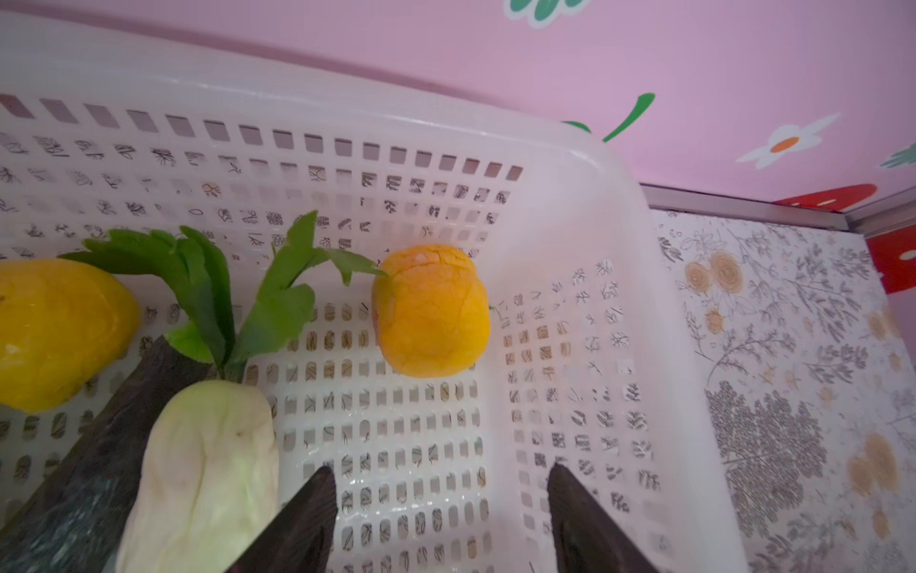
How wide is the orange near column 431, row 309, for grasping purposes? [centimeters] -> About 5.4 centimeters
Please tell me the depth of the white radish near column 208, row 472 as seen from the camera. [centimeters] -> About 12.3 centimeters
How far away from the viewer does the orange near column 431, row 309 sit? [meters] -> About 0.141 meters
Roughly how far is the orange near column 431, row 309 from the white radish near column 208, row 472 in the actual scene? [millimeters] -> About 104 millimeters
